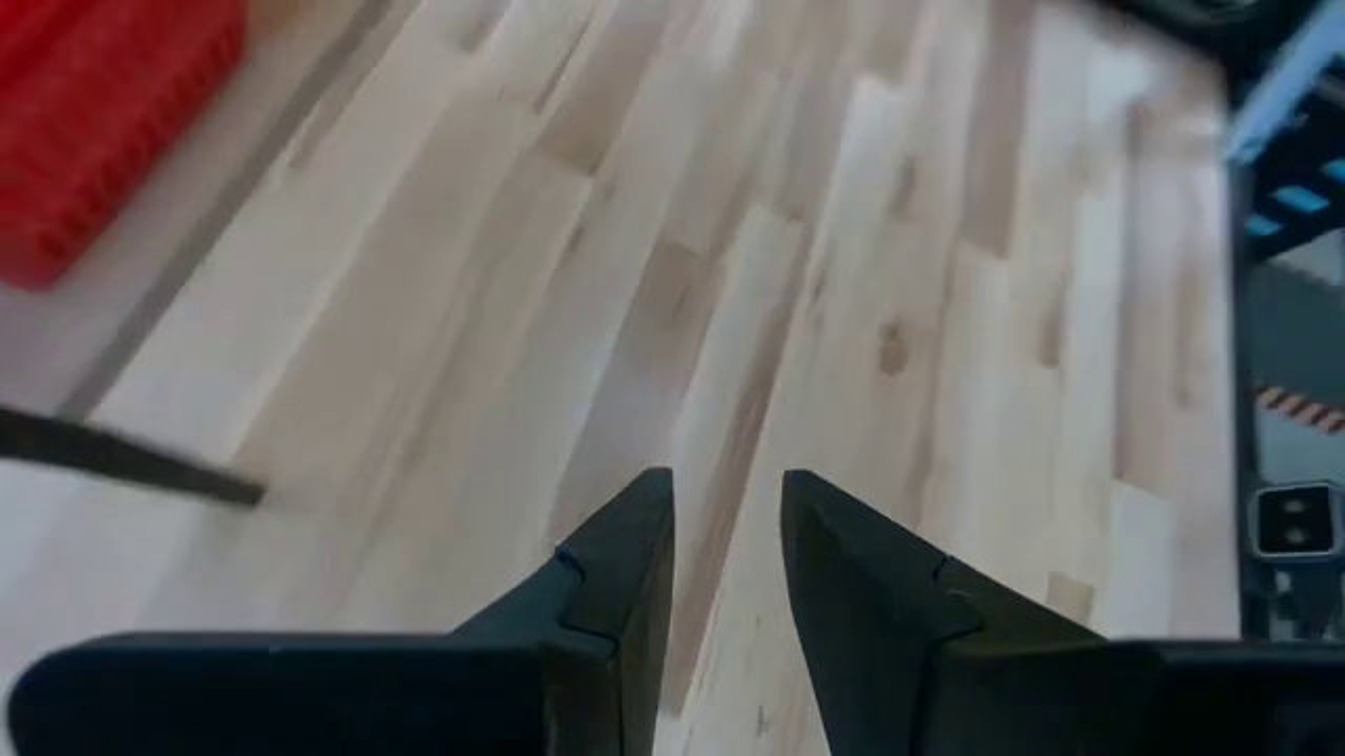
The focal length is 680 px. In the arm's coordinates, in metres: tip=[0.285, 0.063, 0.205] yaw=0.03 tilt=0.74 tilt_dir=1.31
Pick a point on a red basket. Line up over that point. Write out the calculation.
Red basket: at (114, 64)
Going straight down, the gripper lands at: (580, 592)
Gap right in the picture ≈ -0.123 m
Gap up in the picture ≈ 0.093 m
Picture right, in the arm's axes = (cos(yaw), sin(yaw)) = (cos(0.03), sin(0.03)) = (1.000, 0.030)
Picture up, in the arm's axes = (-sin(yaw), cos(yaw)) = (-0.030, 1.000)
Move = gap right × picture right + gap up × picture up = -0.123 × (1.000, 0.030) + 0.093 × (-0.030, 1.000) = (-0.126, 0.089) m
Target = tip + move = (0.285, 0.063) + (-0.126, 0.089) = (0.159, 0.152) m
Length of the move = √((-0.126)² + 0.089²) = 0.154 m
Already lined up (within 0.02 m)? 0.154 ≥ 0.02, so no
